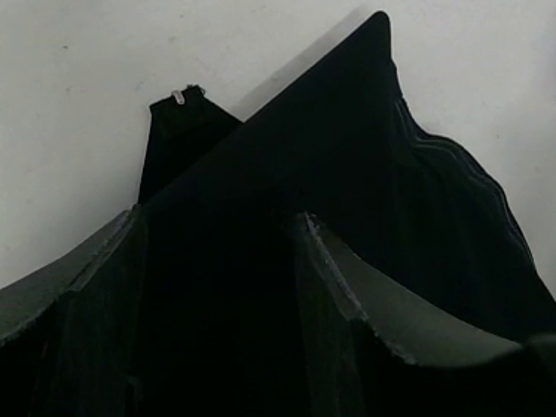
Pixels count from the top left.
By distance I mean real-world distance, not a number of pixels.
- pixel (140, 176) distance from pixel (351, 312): 12.2cm.
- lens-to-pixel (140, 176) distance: 19.1cm.
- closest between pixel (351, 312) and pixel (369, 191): Pixel (351, 312).
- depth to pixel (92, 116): 18.4cm.
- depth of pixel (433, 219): 23.8cm.
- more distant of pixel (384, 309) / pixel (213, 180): Pixel (213, 180).
